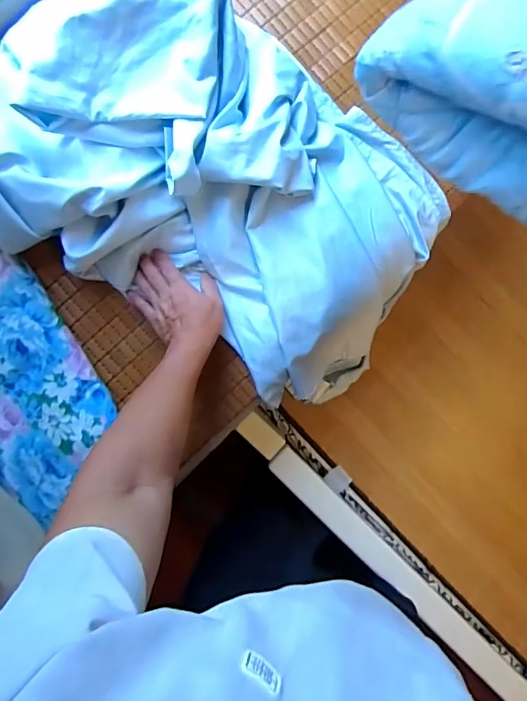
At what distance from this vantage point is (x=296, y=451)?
3.204ft

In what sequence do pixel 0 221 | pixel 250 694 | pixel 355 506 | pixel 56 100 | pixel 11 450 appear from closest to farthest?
pixel 250 694
pixel 56 100
pixel 0 221
pixel 11 450
pixel 355 506

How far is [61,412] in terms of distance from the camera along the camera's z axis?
69.9 cm

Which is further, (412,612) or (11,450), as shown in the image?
(412,612)

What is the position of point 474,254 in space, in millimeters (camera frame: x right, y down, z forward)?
(481, -221, 976)

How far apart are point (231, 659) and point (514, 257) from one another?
0.973 metres

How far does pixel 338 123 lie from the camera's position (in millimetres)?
678

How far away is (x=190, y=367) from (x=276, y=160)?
0.298 m

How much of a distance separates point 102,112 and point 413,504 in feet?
3.307

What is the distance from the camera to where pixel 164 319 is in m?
0.680

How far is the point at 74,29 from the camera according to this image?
55.8 cm

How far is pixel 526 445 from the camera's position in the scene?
3.427 feet

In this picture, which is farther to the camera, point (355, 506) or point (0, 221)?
point (355, 506)

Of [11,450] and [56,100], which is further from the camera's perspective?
[11,450]

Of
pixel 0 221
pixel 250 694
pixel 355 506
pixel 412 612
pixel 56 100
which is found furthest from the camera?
pixel 355 506

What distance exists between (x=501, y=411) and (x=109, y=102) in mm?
1017

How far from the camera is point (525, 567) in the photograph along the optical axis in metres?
1.031

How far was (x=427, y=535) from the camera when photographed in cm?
108.2

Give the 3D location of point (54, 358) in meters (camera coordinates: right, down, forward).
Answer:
(-0.295, 0.005, 0.695)

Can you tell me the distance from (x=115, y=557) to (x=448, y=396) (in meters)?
0.904

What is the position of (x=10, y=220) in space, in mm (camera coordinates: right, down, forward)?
(-344, -184, 646)

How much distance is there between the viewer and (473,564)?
3.477ft

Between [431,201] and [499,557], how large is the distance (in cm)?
83.2
